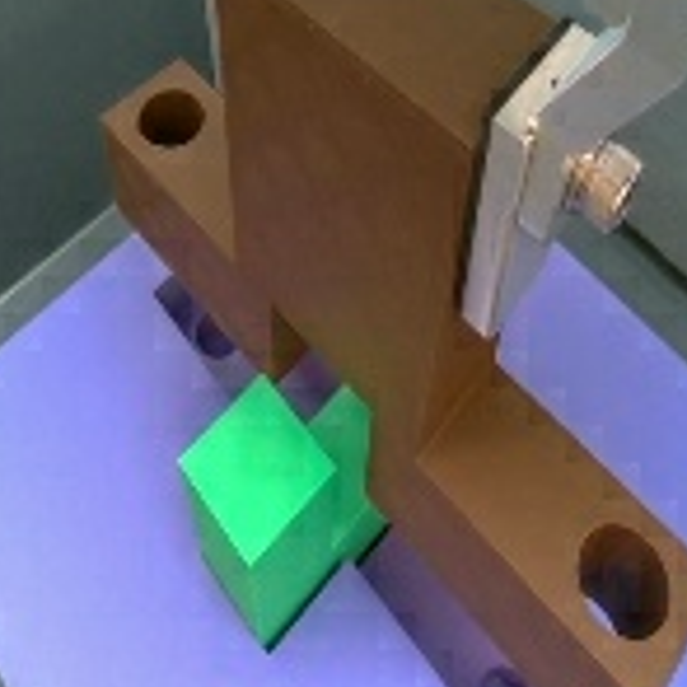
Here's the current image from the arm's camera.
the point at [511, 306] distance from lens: 12.8 cm
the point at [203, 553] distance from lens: 23.0 cm
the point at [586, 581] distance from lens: 17.9 cm
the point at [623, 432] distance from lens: 26.2 cm
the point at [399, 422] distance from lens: 16.1 cm
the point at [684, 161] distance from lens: 35.0 cm
